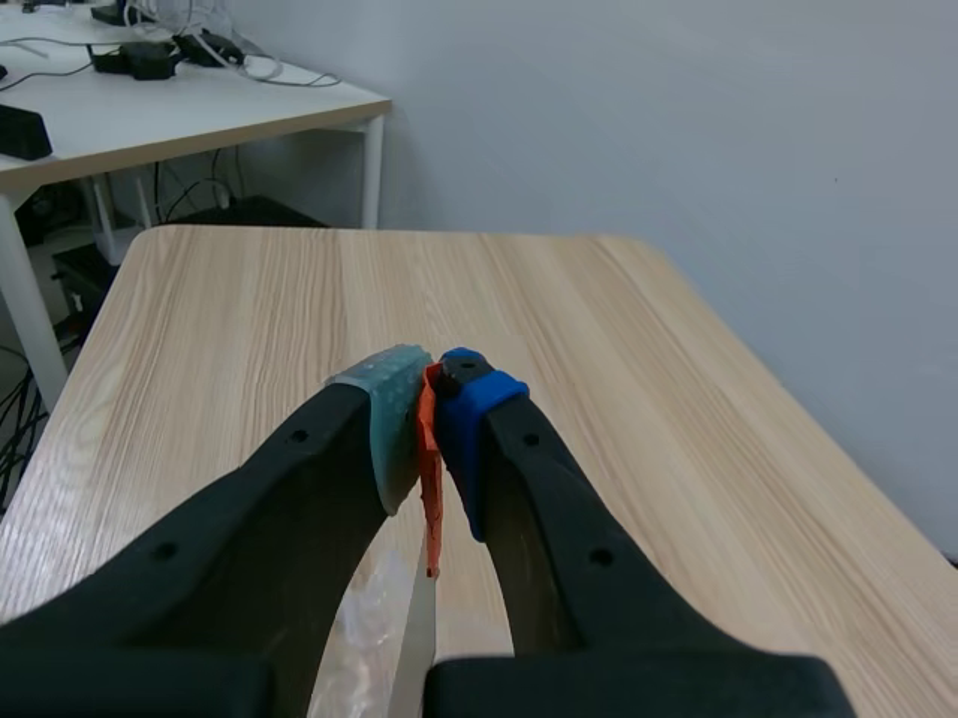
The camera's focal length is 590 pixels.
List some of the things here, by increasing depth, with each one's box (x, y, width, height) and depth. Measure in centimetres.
- clear plastic bag: [310, 550, 105, 168], 29.2 cm
- black box: [0, 105, 52, 55], 65.8 cm
- white table: [0, 6, 391, 402], 79.0 cm
- black power adapter: [87, 42, 94, 39], 95.6 cm
- black power adapter: [174, 30, 71, 37], 105.9 cm

